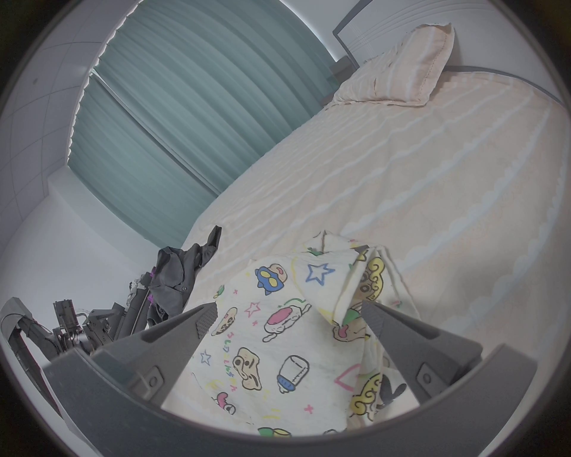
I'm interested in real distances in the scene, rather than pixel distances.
The spot at pixel (209, 143) and the spot at pixel (363, 360) are 1722 mm apart.
Looking through the camera, the spot at pixel (212, 222) is about 819 mm away.
The spot at pixel (205, 171) has a depth from the camera of 1470 mm.
Taking the spot at pixel (363, 360) as the reference, the spot at pixel (253, 207) is farther away by 409 mm.
The Euclidean distance from the spot at pixel (253, 207) to the spot at pixel (212, 222) measures 451 mm.
The depth of the spot at pixel (268, 217) is 380 mm.
Of the two, the spot at pixel (209, 143) and the spot at pixel (407, 225), the farther is the spot at pixel (209, 143).
